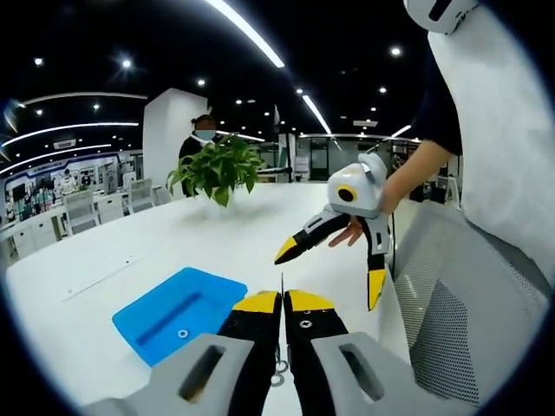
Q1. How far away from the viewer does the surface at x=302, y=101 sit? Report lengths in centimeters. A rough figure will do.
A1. Around 412 centimeters.

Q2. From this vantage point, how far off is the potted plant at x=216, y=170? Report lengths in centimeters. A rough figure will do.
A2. Around 57 centimeters.

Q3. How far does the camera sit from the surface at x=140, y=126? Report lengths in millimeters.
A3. Around 3480 millimeters.

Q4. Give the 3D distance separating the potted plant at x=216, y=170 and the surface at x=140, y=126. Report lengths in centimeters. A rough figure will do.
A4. Around 506 centimeters.

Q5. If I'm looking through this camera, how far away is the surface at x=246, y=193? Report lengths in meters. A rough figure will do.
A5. Around 1.29 meters.

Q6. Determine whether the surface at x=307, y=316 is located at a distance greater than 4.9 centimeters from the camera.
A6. Yep.

